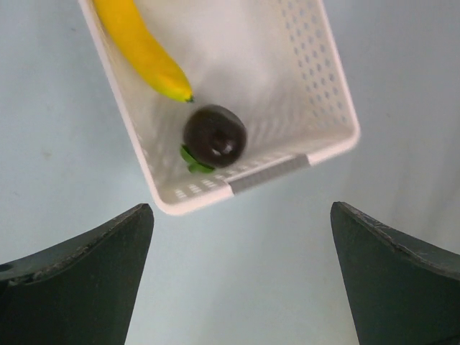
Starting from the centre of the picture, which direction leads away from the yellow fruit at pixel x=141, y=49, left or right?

Right

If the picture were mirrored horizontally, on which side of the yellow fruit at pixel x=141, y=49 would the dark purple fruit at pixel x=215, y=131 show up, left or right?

Left

